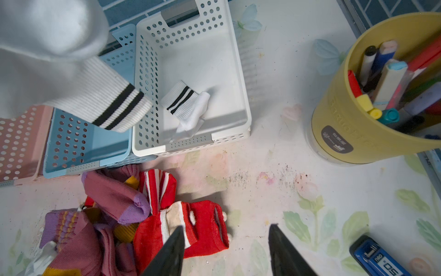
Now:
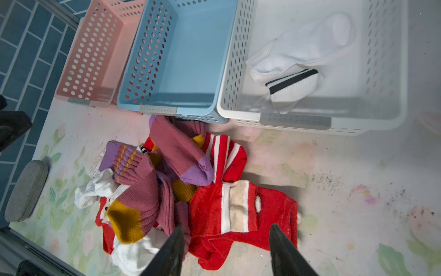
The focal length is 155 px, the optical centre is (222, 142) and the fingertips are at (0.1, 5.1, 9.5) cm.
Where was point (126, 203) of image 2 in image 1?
[61, 266]
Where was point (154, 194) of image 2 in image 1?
[92, 246]
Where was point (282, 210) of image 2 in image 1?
[211, 215]
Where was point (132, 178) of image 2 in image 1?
[71, 241]
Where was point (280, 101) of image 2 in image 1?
[187, 129]
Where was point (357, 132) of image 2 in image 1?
[244, 135]
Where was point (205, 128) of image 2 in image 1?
[138, 168]
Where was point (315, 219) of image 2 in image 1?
[238, 212]
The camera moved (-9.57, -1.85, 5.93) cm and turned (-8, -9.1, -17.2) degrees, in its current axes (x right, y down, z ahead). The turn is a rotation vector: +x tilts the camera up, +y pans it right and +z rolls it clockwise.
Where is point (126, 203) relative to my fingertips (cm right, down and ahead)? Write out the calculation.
Same point in image 1: (61, 266)
Lens distortion: small
Corrected for the turn = (61, 266) rotated by (8, 9.1, 17.2) degrees = (94, 183)
Disparity in x = 94 - 126 = -32 px
Pixels from centre = 94 - 222 = -128 px
Depth = (focal length * move right - pixels from centre * move ahead) / disparity = (155 * (-9.57) - (-128) * 5.93) / (-32) = (-1483.35 - (-759.04)) / (-32) = -724.31 / (-32) = 22.6 cm
Right of the camera ≈ -14.0 cm
Down from the camera ≈ 8.2 cm
Offset = (right, down, depth) - fingertips = (-14.0, 8.2, 22.6) - (0.1, 5.1, 9.5) = (-14.1, 3.1, 13.1) cm
Would the fingertips close on that exact spot? no
